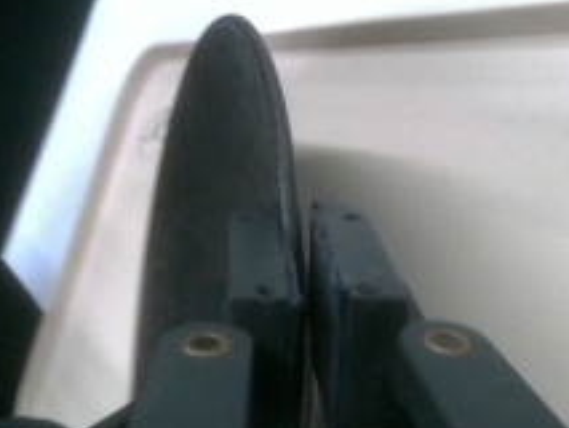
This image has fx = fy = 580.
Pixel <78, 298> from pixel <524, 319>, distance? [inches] 11.2 in
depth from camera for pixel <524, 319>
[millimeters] 150 mm
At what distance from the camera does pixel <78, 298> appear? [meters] 0.359 m
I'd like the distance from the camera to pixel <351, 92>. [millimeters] 219 mm
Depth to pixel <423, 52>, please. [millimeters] 197 mm
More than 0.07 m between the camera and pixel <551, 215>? Yes
